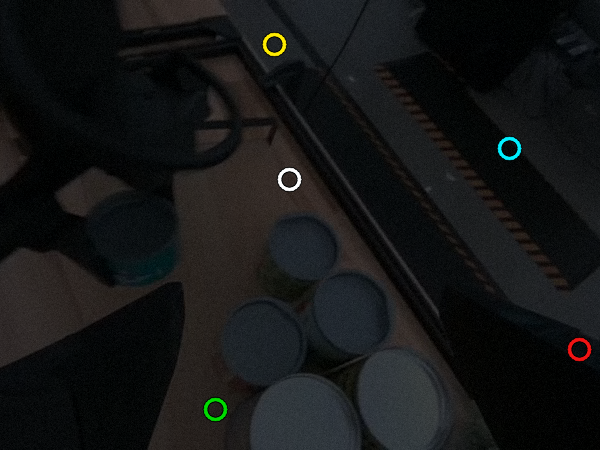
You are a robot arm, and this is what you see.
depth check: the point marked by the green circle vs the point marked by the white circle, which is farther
point marked by the white circle
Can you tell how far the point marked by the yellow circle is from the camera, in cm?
211.9
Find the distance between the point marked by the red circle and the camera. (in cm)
7.0
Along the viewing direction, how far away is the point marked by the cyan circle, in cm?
224.8
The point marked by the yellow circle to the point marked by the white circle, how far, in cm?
172.8
